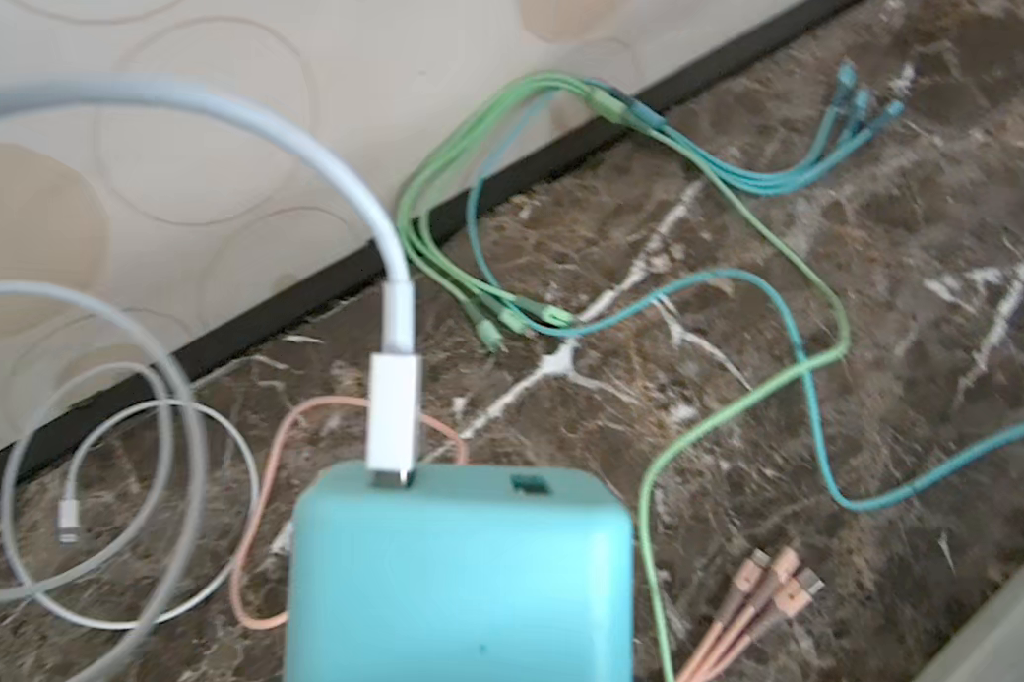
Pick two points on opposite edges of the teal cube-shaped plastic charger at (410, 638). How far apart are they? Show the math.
Real span ≈ 3.9 cm
Edges: (287, 631), (632, 651)
Span in the image = √((632 - 287)² + (651 - 631)²) = 346 px
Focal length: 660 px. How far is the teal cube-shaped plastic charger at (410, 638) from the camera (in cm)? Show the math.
Distance from the camera = focal length · real span / span in the image = 660 · 3.9 / 346 = 7.4 cm
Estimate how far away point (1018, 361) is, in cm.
34.1
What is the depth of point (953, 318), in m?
0.354
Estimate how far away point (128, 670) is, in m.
0.296
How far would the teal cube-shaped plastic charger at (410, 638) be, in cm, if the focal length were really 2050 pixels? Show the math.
Distance from the camera = focal length · real span / span in the image = 2050 · 3.9 / 346 = 23.1 cm
